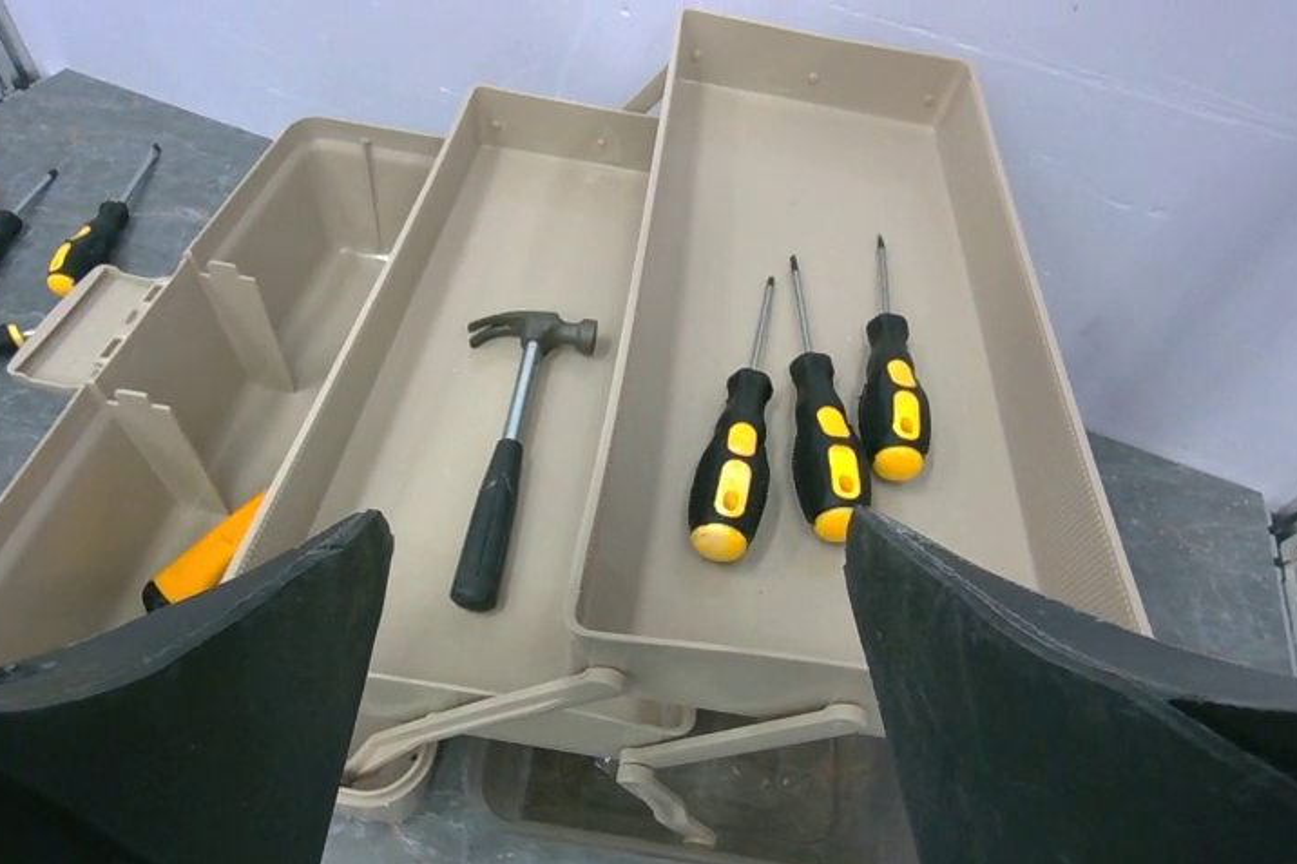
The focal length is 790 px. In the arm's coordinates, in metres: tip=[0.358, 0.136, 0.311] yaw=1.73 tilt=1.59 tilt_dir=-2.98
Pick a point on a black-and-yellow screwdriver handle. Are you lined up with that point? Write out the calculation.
Black-and-yellow screwdriver handle: at (730, 484)
Where the gripper would land if lowered vertically: (582, 700)
Error right in the image ≈ 0.045 m
Error up in the image ≈ 0.072 m
Image right, in the arm's axes = (cos(yaw), sin(yaw)) = (cos(1.73), sin(1.73)) = (-0.159, 0.987)
Image up, in the arm's axes = (-sin(yaw), cos(yaw)) = (-0.987, -0.159)
Move = error right × image right + error up × image up = 0.045 × (-0.159, 0.987) + 0.072 × (-0.987, -0.159) = (-0.078, 0.033) m
Goal = tip + move = (0.358, 0.136) + (-0.078, 0.033) = (0.280, 0.169) m
Distance to move = √((-0.078)² + 0.033²) = 0.085 m
Lined up (within 0.02 m)? 0.085 ≥ 0.02, so no
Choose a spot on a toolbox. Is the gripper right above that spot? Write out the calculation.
Toolbox: at (272, 372)
Where the gripper would land if lowered vertically: (582, 700)
Error right in the image ≈ -0.202 m
Error up in the image ≈ 0.282 m
Image right, in the arm's axes = (cos(yaw), sin(yaw)) = (cos(1.73), sin(1.73)) = (-0.159, 0.987)
Image up, in the arm's axes = (-sin(yaw), cos(yaw)) = (-0.987, -0.159)
Move = error right × image right + error up × image up = -0.202 × (-0.159, 0.987) + 0.282 × (-0.987, -0.159) = (-0.246, -0.244) m
Goal = tip + move = (0.358, 0.136) + (-0.246, -0.244) = (0.112, -0.108) m
Distance to move = √((-0.246)² + (-0.244)²) = 0.346 m
Lined up (within 0.02 m)? 0.346 ≥ 0.02, so no
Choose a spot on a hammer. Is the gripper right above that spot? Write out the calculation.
Hammer: at (544, 334)
Where the gripper would land if lowered vertically: (582, 700)
Error right in the image ≈ -0.023 m
Error up in the image ≈ 0.212 m
Image right, in the arm's axes = (cos(yaw), sin(yaw)) = (cos(1.73), sin(1.73)) = (-0.159, 0.987)
Image up, in the arm's axes = (-sin(yaw), cos(yaw)) = (-0.987, -0.159)
Move = error right × image right + error up × image up = -0.023 × (-0.159, 0.987) + 0.212 × (-0.987, -0.159) = (-0.206, -0.056) m
Goal = tip + move = (0.358, 0.136) + (-0.206, -0.056) = (0.152, 0.080) m
Distance to move = √((-0.206)² + (-0.056)²) = 0.213 m
Lined up (within 0.02 m)? 0.213 ≥ 0.02, so no
